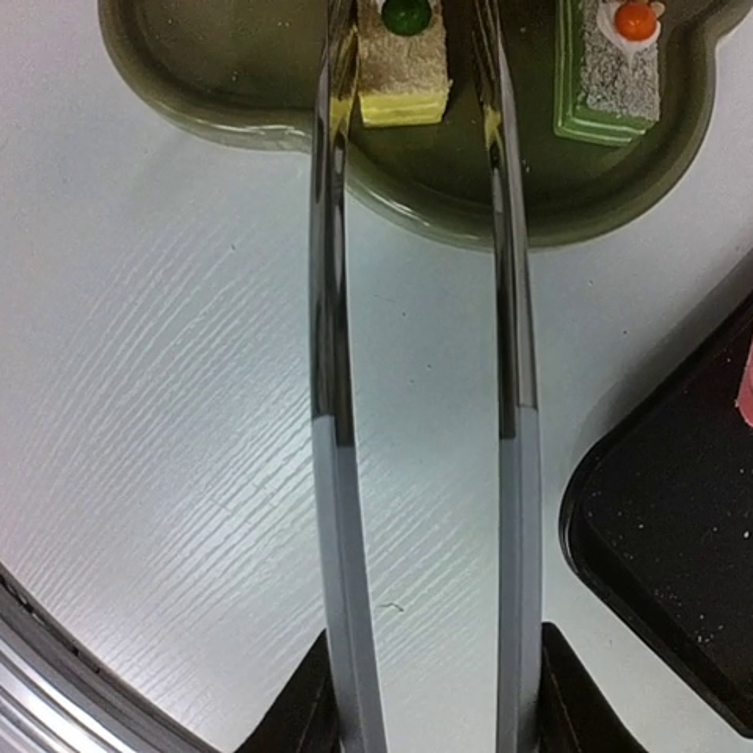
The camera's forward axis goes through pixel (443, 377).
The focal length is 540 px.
Tell me the coordinates of the yellow cake in the camera's frame of reference, where the axes are x right, y up, z backward, in centimeters.
-1.2, 8.6, -14.3

